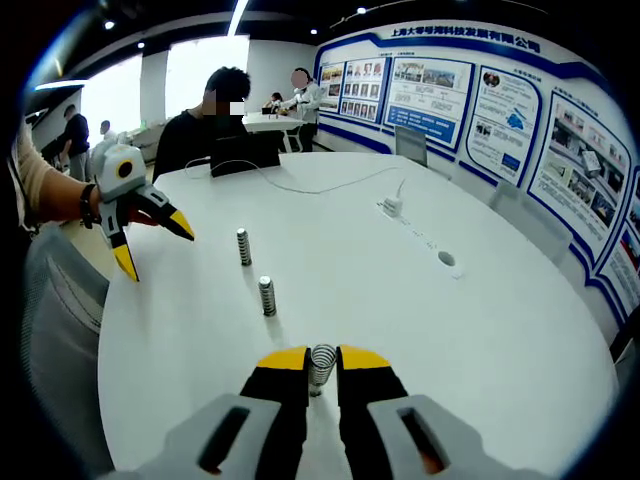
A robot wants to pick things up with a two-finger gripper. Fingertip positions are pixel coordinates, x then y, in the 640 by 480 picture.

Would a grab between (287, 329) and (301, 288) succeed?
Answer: No

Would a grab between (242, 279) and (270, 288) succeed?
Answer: No

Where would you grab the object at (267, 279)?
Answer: [[256, 318], [276, 281]]

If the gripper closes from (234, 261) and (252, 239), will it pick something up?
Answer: Yes

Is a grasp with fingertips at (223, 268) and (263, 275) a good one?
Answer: No

